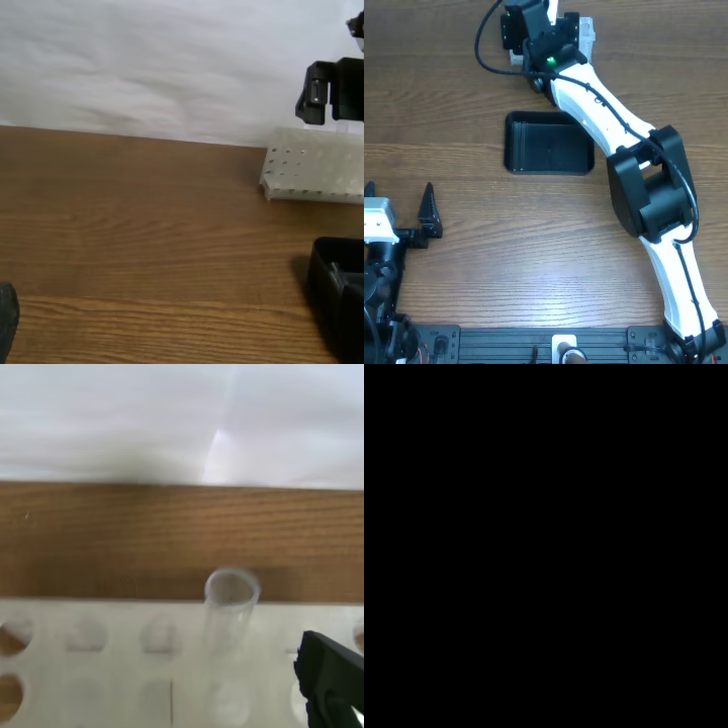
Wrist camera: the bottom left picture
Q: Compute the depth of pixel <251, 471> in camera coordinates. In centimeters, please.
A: 29.1 centimeters
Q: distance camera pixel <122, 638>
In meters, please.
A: 0.138 meters
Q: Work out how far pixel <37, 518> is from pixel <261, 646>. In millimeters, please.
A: 206 millimeters
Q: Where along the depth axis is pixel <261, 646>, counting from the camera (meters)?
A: 0.144 meters
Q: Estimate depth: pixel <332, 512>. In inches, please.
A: 11.9 inches
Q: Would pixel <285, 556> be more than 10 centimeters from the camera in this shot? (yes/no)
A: Yes
